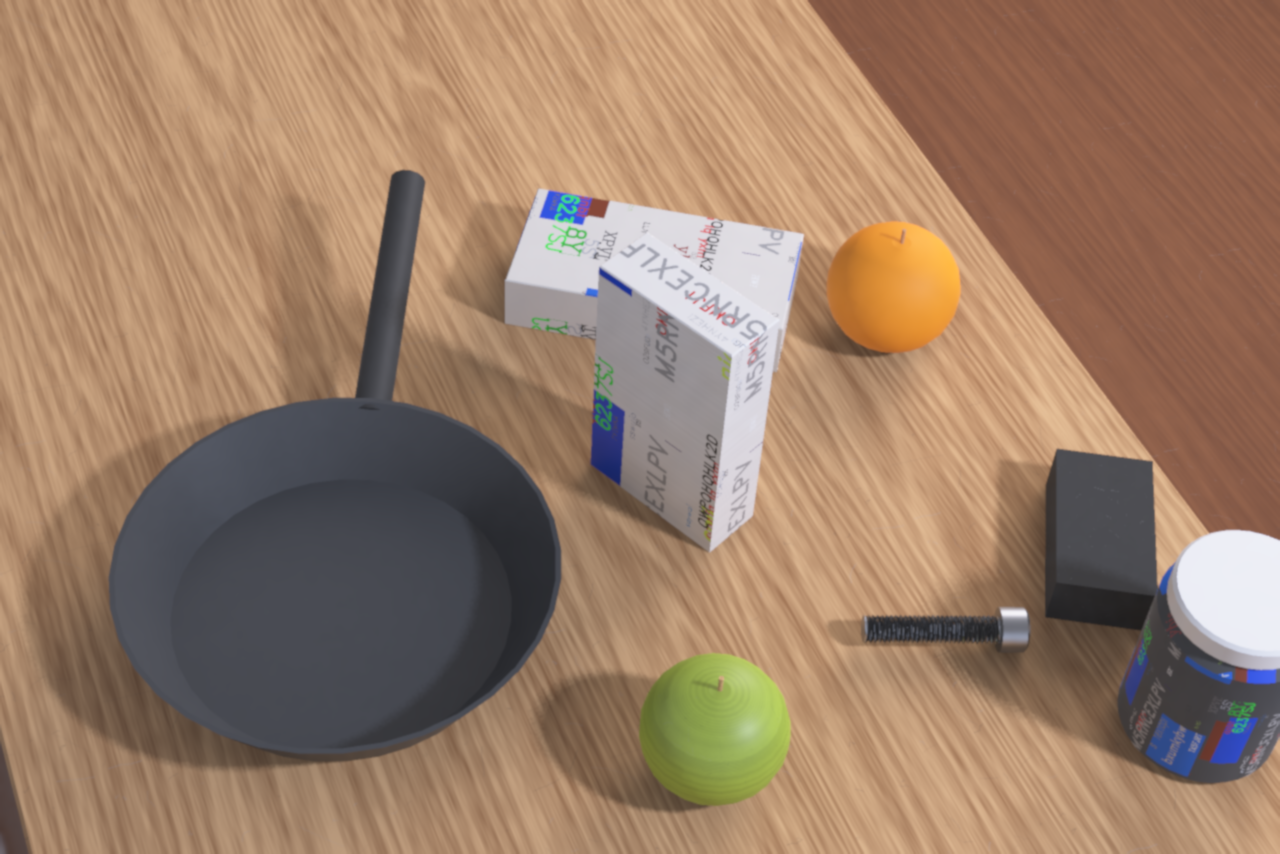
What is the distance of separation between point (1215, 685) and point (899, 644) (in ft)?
0.60

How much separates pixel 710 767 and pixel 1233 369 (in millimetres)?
1508

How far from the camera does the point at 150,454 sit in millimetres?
1199

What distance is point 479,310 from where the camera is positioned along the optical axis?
1.29m

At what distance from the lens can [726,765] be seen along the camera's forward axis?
101.2 cm

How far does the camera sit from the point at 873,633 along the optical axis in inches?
44.07

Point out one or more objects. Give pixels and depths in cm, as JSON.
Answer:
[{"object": "jar", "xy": [1209, 661], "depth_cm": 101.1}, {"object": "bolt", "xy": [953, 629], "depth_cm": 112.1}]

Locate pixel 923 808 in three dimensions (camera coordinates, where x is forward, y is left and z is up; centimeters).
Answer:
(106.4, -14.7, -19.8)

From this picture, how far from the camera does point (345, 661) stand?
110.4cm

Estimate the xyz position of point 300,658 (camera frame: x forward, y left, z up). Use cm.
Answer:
(110.4, 18.3, -12.5)

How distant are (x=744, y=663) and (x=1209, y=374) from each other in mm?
1448

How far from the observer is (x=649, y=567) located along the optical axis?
45.69 inches

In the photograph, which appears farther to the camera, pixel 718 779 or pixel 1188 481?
pixel 1188 481

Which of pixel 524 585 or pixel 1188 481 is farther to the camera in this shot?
pixel 1188 481

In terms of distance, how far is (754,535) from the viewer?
3.870 feet

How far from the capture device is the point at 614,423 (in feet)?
3.82

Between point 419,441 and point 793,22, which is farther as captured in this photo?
point 793,22

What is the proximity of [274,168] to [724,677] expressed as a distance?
537 millimetres
